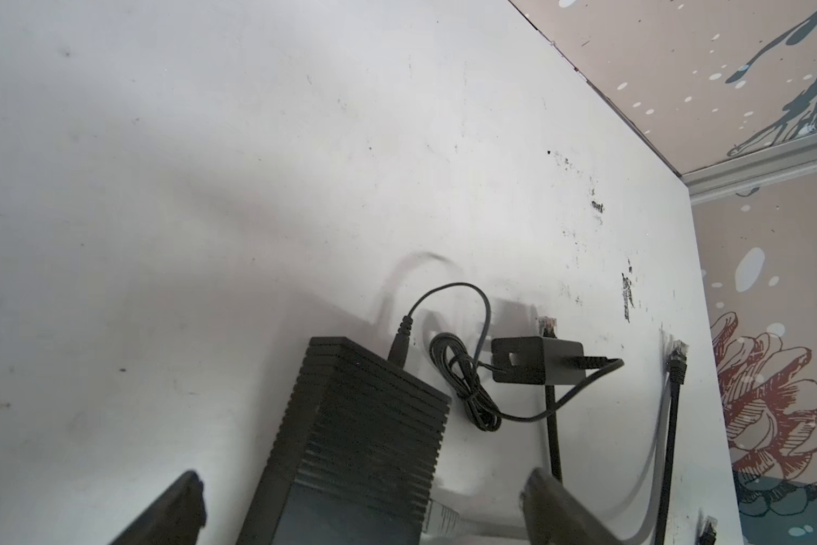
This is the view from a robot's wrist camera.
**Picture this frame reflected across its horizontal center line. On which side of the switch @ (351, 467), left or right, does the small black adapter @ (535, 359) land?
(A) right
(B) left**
(A) right

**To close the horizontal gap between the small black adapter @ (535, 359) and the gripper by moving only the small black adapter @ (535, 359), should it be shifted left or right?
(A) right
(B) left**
(B) left

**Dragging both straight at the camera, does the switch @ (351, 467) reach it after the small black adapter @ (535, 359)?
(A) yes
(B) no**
(B) no

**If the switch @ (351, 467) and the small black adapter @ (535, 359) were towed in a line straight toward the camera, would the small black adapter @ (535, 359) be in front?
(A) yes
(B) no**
(B) no

